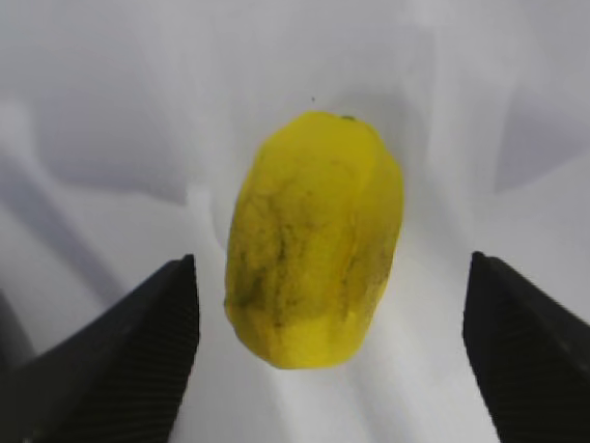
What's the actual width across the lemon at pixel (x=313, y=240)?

around 4.2 cm

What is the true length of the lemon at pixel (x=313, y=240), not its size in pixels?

around 6.4 cm

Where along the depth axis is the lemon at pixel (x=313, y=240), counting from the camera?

around 11.4 cm

